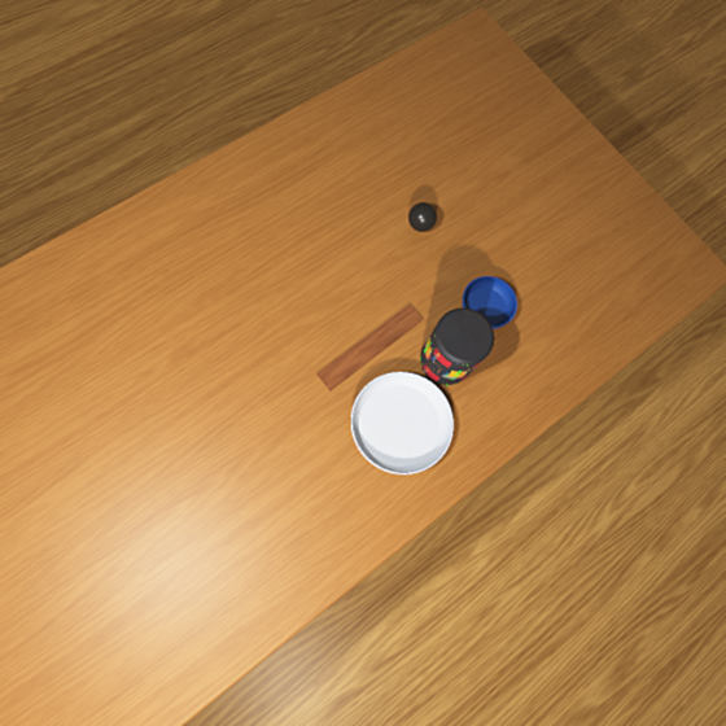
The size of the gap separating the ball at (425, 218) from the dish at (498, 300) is 9.9 cm.
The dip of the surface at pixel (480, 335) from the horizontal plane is 0°.
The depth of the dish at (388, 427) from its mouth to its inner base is 2.2 cm.
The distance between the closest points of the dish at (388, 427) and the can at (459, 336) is 1.0 cm.
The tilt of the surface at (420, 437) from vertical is 90°.
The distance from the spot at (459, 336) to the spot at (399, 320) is 13.4 cm.
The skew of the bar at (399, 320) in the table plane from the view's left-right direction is 40°.
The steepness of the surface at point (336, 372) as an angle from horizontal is 0°.
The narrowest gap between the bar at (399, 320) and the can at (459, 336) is 2.9 cm.
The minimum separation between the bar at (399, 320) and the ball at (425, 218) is 11.1 cm.
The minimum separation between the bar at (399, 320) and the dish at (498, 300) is 5.8 cm.
